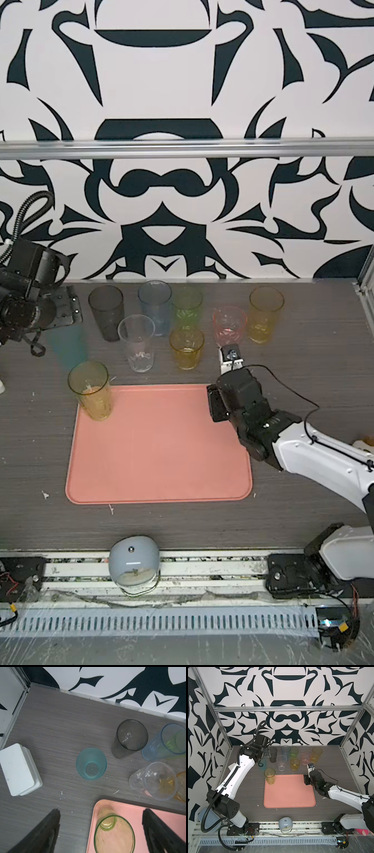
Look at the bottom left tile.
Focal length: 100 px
In the real world, the longest dimension of the white box at (x=19, y=770) is about 14.9 cm.
The segment joining the white box at (x=19, y=770) and the grey table at (x=60, y=723) has a length of 21.0 cm.
The depth of the white box at (x=19, y=770) is 30.8 cm.
